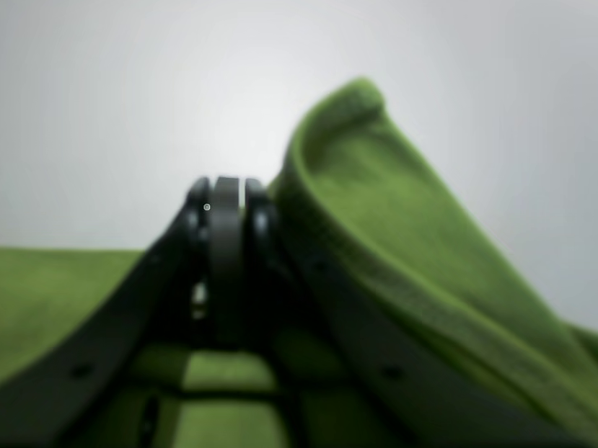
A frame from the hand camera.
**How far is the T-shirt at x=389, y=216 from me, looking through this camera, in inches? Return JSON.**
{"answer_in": 5.6}

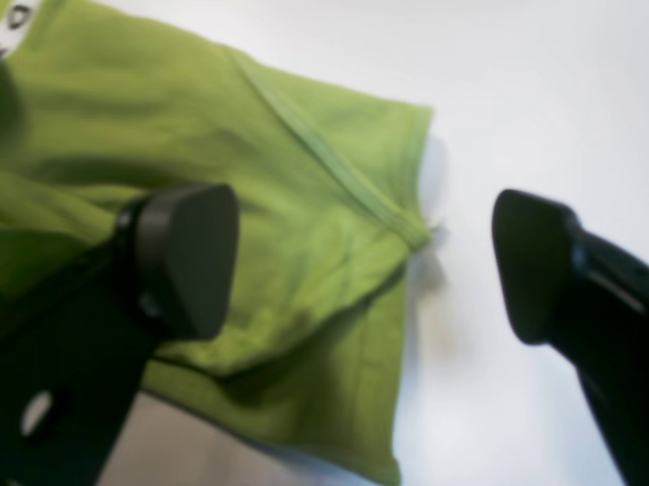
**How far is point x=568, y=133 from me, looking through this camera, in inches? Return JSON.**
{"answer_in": 7.4}

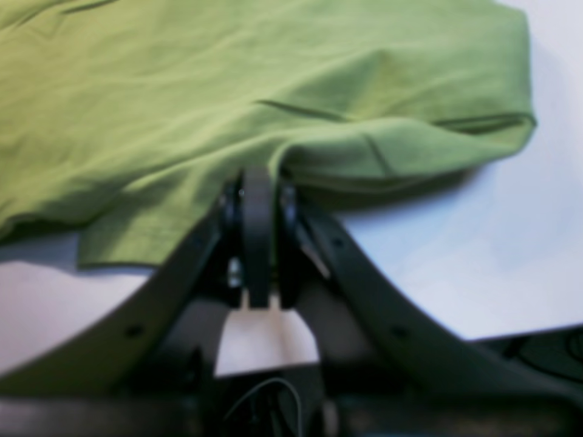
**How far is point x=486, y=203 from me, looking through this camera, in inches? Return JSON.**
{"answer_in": 5.9}

